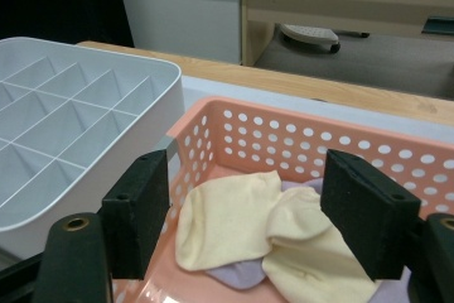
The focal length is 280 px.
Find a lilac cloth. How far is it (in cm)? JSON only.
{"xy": [240, 274], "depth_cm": 20.7}
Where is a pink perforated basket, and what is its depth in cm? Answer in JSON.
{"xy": [238, 136], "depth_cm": 27.0}
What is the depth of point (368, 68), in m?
1.571
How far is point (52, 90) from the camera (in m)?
0.359
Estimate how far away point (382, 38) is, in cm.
183.8
